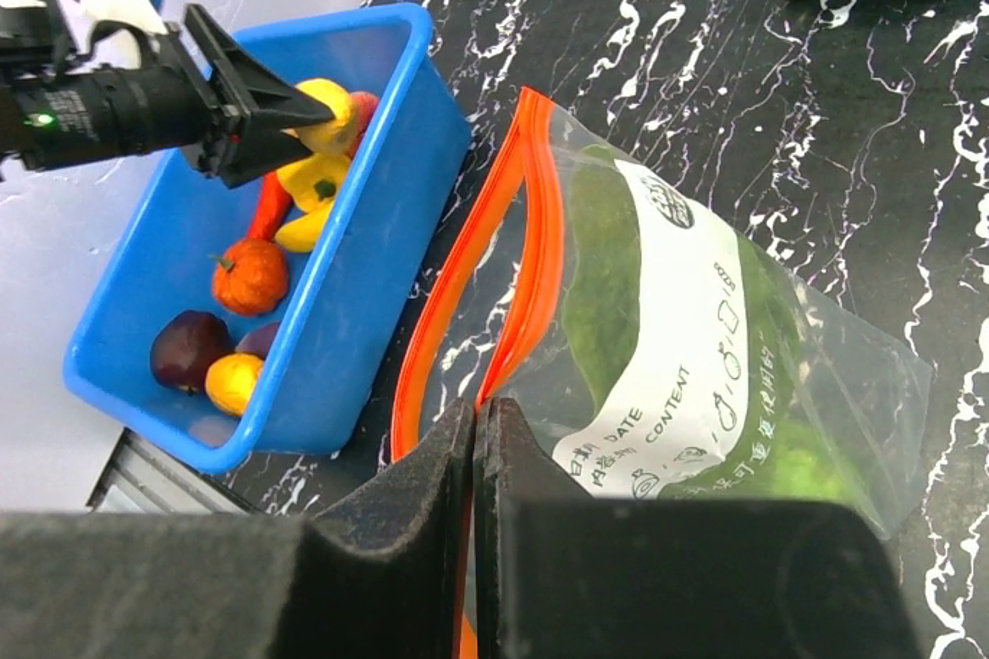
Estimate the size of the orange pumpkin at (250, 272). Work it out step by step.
True span: about 7.7 cm
Edge pixels: (250, 238), (250, 315)
Apparent span = 315 - 238 = 77 px
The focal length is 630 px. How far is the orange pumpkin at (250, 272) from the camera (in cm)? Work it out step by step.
Depth = focal length * true span / apparent span = 630 * 7.7 / 77 = 63.0 cm
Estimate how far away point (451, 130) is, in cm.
55.0
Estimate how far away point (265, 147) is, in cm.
50.9
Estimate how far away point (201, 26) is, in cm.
44.3
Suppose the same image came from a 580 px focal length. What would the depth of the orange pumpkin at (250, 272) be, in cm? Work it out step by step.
Depth = focal length * true span / apparent span = 580 * 7.7 / 77 = 58.0 cm
